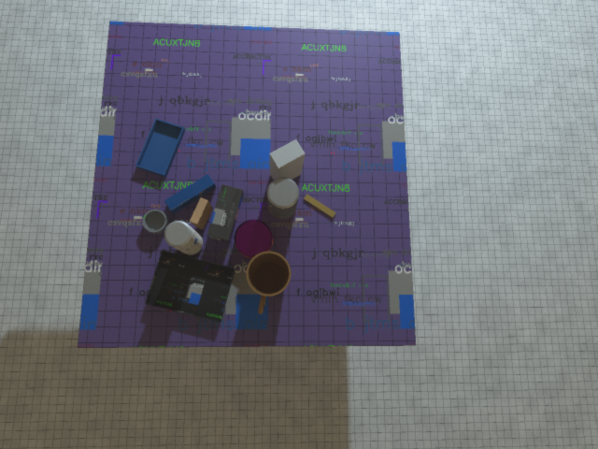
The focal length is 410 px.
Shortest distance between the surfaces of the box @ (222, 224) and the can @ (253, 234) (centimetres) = 0.9
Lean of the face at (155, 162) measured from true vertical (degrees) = 90
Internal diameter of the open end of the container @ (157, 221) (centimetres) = 4.5
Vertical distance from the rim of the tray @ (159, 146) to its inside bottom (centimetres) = 1.4
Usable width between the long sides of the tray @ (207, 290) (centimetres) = 11.7
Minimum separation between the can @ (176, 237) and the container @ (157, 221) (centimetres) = 3.9
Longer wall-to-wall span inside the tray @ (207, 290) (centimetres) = 16.2
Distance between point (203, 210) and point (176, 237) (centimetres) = 10.1
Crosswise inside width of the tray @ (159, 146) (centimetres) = 6.4
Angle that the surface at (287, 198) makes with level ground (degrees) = 1
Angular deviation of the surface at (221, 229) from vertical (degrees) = 90
